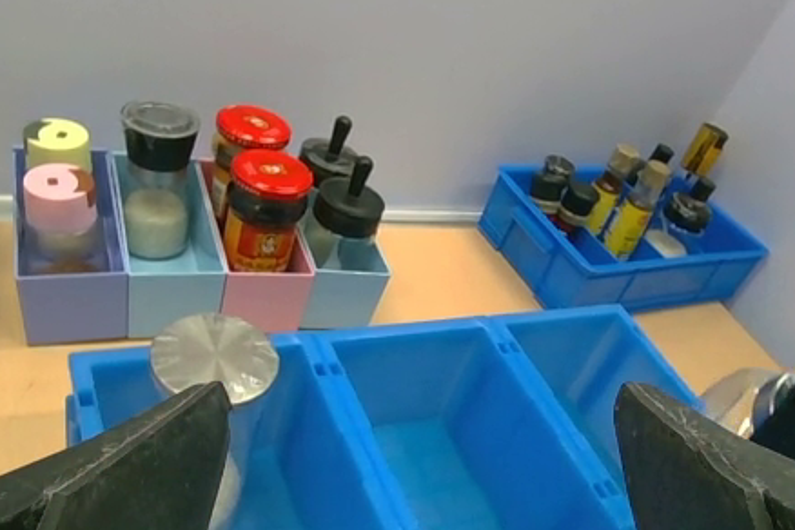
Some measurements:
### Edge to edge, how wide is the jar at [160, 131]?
0.06 meters

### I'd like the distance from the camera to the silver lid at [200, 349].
0.38 meters

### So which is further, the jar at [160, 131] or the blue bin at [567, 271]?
the blue bin

